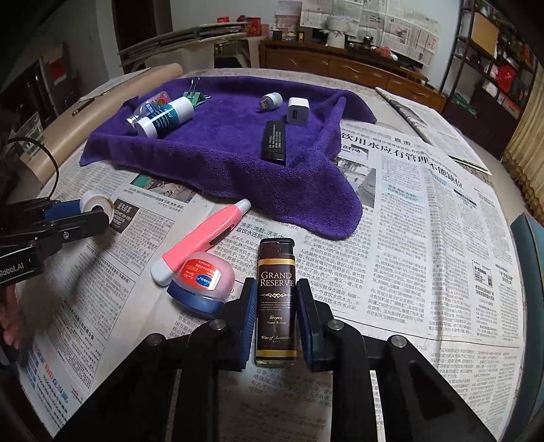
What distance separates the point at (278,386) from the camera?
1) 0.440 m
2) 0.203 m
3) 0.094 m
3
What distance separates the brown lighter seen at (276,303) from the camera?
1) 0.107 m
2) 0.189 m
1
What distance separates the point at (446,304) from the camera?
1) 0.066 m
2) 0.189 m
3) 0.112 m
3
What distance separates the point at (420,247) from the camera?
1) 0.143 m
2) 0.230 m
1
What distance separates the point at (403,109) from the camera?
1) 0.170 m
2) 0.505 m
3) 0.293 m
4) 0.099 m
3
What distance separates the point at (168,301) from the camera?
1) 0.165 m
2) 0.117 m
2
